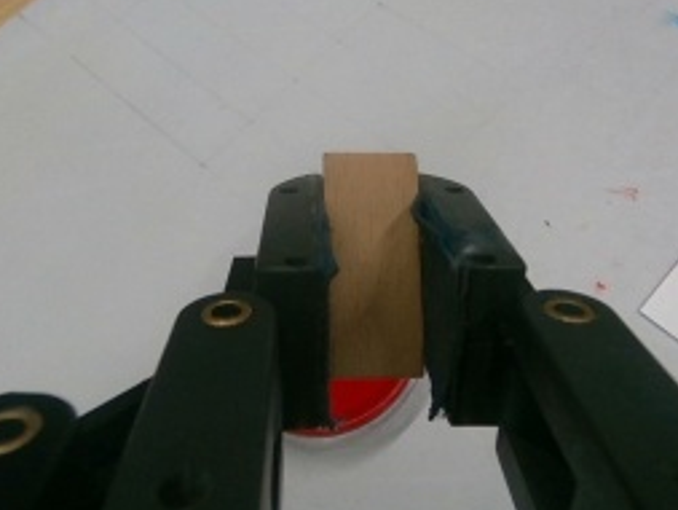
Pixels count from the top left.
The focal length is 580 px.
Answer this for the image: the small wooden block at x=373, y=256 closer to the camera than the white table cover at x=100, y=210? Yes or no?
Yes.
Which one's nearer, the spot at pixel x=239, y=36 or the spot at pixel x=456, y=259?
The spot at pixel x=456, y=259.
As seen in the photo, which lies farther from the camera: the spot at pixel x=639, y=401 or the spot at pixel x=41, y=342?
The spot at pixel x=41, y=342.
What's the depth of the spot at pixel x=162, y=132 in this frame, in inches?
10.6 in.
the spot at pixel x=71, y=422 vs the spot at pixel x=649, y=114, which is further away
The spot at pixel x=649, y=114.
